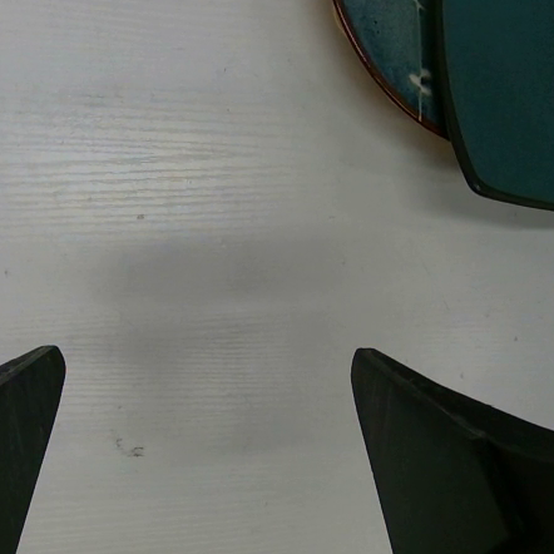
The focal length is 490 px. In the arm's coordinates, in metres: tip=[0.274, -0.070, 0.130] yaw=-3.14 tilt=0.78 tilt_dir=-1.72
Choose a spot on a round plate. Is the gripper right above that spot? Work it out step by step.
Round plate: at (384, 44)
Spot straight below the gripper: (184, 308)
Offset right in the image ≈ 0.089 m
Offset up in the image ≈ 0.126 m
Image right, in the arm's axes = (cos(yaw), sin(yaw)) = (cos(-3.14), sin(-3.14)) = (-1.000, -0.002)
Image up, in the arm's axes = (-sin(yaw), cos(yaw)) = (0.002, -1.000)
Move = offset right × image right + offset up × image up = 0.089 × (-1.000, -0.002) + 0.126 × (0.002, -1.000) = (-0.089, -0.126) m
Target = tip + move = (0.274, -0.070) + (-0.089, -0.126) = (0.185, -0.196) m
Distance to move = √((-0.089)² + (-0.126)²) = 0.154 m
Lined up (within 0.02 m)? 0.154 ≥ 0.02, so no
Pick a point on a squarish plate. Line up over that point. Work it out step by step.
Squarish plate: at (544, 94)
Spot straight below the gripper: (184, 308)
Offset right in the image ≈ 0.173 m
Offset up in the image ≈ 0.108 m
Image right, in the arm's axes = (cos(yaw), sin(yaw)) = (cos(-3.14), sin(-3.14)) = (-1.000, -0.002)
Image up, in the arm's axes = (-sin(yaw), cos(yaw)) = (0.002, -1.000)
Move = offset right × image right + offset up × image up = 0.173 × (-1.000, -0.002) + 0.108 × (0.002, -1.000) = (-0.173, -0.108) m
Target = tip + move = (0.274, -0.070) + (-0.173, -0.108) = (0.101, -0.178) m
Distance to move = √((-0.173)² + (-0.108)²) = 0.204 m
Lined up before the move (within 0.02 m)? 0.204 ≥ 0.02, so no
